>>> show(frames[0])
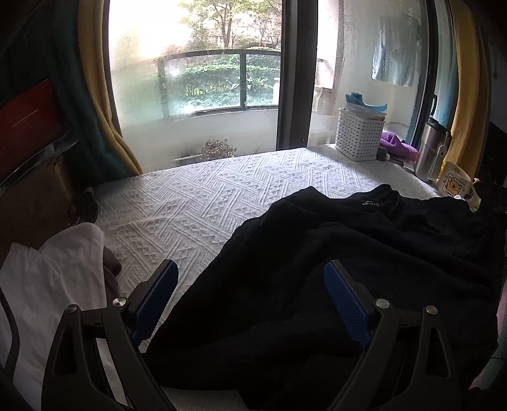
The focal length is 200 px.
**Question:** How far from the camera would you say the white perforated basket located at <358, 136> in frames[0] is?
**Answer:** 38.2 centimeters

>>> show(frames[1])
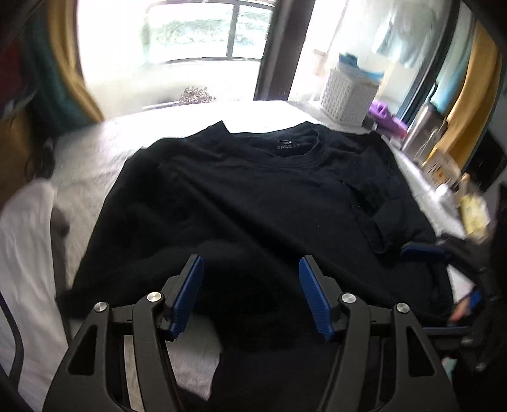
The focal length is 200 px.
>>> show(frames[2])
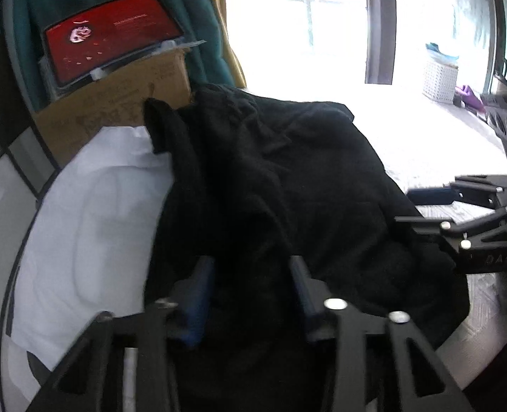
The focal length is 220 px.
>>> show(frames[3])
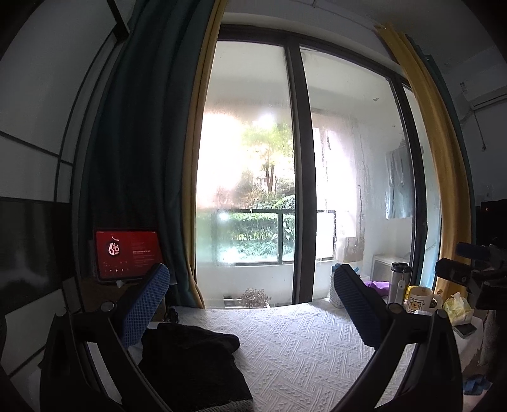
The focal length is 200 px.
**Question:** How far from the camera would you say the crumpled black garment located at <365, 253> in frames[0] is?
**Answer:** 21.7 centimeters

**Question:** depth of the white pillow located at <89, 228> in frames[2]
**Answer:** 13.7 centimeters

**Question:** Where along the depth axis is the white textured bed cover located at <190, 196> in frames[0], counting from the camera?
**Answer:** 31.4 centimeters

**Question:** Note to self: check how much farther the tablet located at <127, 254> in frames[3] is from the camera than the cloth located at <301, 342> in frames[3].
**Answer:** 7.2 centimeters

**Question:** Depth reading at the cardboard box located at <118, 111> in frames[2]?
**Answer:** 27.3 centimeters

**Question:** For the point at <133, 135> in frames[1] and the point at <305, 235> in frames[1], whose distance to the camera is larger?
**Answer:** the point at <133, 135> in frames[1]

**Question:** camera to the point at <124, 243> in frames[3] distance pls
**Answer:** 52.1 centimeters

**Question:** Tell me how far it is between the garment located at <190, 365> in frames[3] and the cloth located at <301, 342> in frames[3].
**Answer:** 30.5 centimeters

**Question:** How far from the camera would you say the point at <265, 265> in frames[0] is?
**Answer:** 19.8 centimeters

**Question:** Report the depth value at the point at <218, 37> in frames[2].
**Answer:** 31.4 centimeters

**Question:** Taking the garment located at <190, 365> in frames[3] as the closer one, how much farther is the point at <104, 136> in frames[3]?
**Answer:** 20.9 centimeters

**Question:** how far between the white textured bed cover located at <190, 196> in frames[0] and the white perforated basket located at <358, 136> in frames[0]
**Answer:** 38.7 centimeters

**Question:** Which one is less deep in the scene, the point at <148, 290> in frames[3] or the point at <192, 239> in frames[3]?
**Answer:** the point at <148, 290> in frames[3]

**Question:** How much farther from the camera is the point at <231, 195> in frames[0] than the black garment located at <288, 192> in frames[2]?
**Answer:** 15.7 centimeters

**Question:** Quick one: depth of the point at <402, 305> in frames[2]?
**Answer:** 10.7 centimeters

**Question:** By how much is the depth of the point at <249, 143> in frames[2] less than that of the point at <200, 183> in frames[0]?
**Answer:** 17.2 centimeters

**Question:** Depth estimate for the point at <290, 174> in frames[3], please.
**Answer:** 79.3 centimeters

